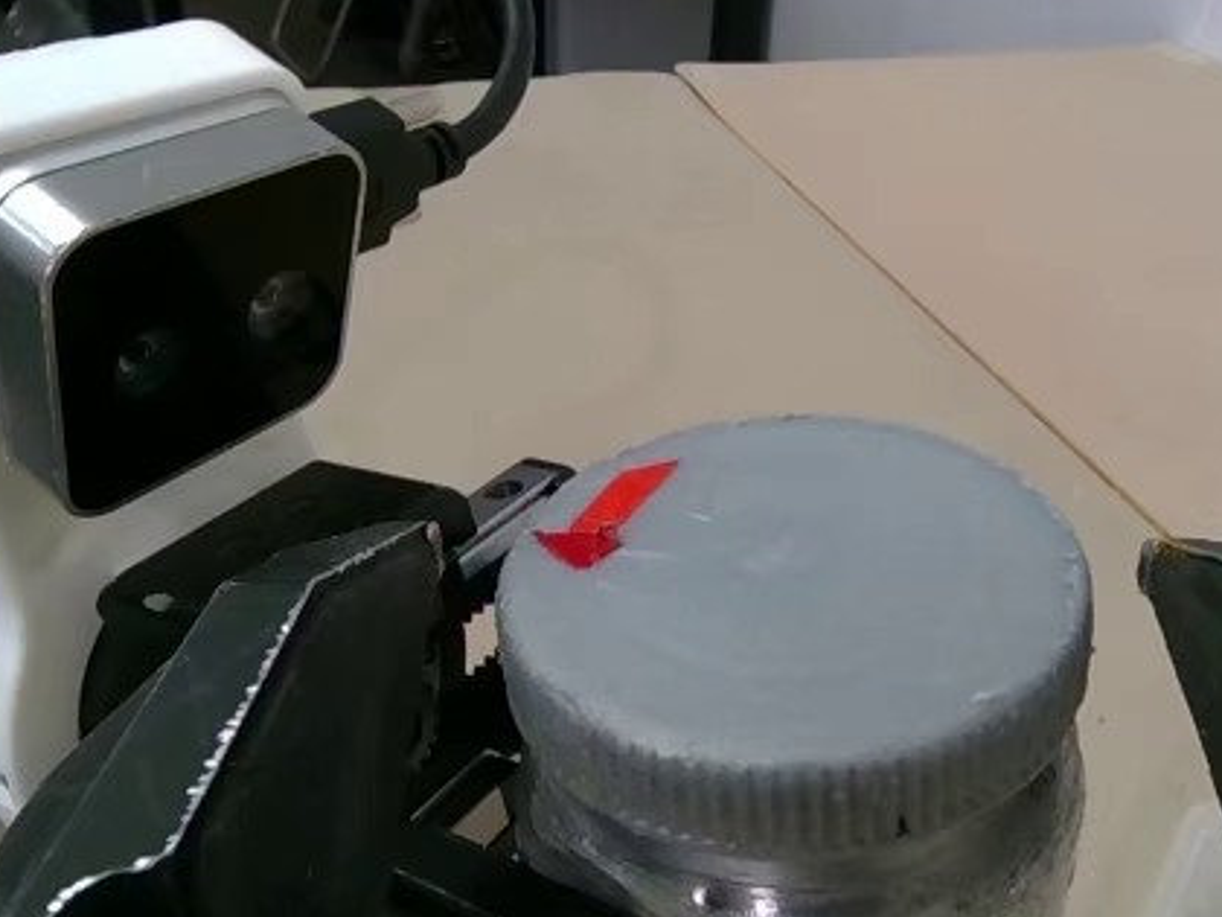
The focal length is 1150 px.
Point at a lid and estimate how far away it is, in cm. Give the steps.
Location: (795, 583)
Edges: (505, 662), (1090, 609)
Apparent span = √((1090 − 505)² + (662 − 609)²) = 587 px
True span ≈ 4.7 cm
Distance = focal length × true span ÷ apparent span = 1150 × 4.7 ÷ 587 = 9.2 cm
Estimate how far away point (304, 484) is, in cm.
15.7
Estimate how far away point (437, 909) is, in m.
0.107
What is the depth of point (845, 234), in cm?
51.0
